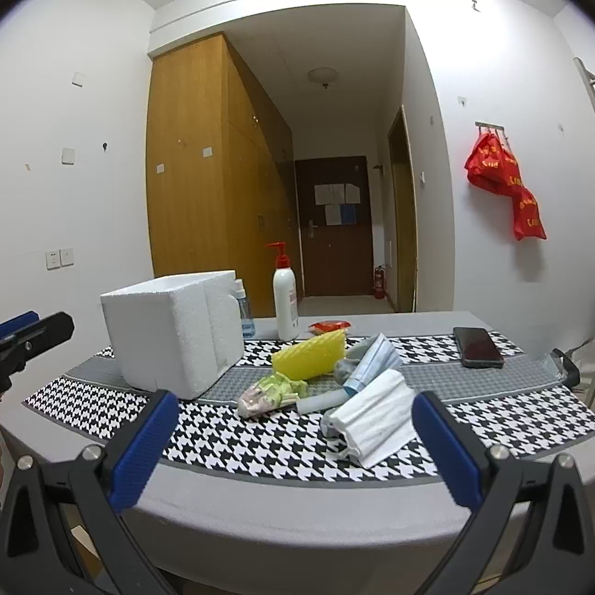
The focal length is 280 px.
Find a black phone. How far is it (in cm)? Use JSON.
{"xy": [478, 348], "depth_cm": 41.3}
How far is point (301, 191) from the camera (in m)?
3.810
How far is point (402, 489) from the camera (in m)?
0.199
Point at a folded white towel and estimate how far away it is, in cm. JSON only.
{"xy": [376, 423], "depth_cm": 25.8}
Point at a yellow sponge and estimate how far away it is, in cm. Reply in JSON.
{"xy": [311, 355], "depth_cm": 38.4}
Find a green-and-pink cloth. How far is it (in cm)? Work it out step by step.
Position in the image: (272, 394)
Edges: (237, 403), (305, 381)
Size in the image = √((305 - 237)² + (403 - 381)²) = 71 px
Physical size ≈ 9.2 cm
Depth = focal length · physical size / size in the image = 280 · 9.2 / 71 = 36.3 cm
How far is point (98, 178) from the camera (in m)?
1.136
